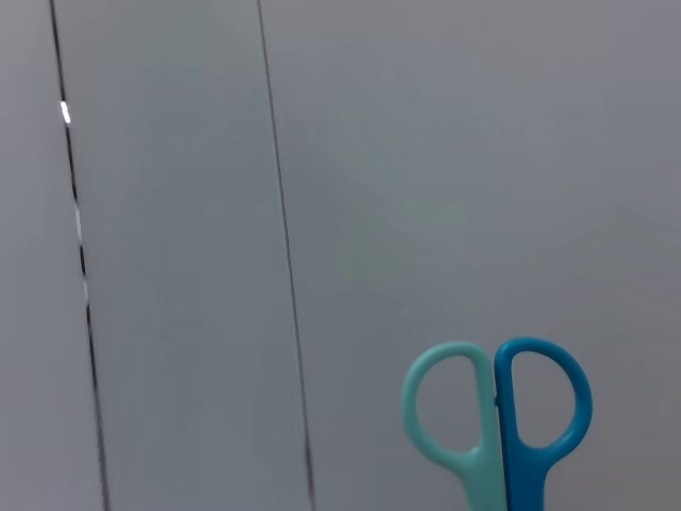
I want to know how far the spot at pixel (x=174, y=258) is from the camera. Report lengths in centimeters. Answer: 69.6 cm
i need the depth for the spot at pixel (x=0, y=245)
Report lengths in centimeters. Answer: 79.8 cm
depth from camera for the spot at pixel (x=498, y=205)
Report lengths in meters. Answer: 0.450 m
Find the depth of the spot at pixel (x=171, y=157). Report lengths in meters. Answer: 0.687 m
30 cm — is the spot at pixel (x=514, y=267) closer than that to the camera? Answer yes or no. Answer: No
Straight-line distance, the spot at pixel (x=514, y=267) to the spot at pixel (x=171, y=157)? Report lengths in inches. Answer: 15.7 in
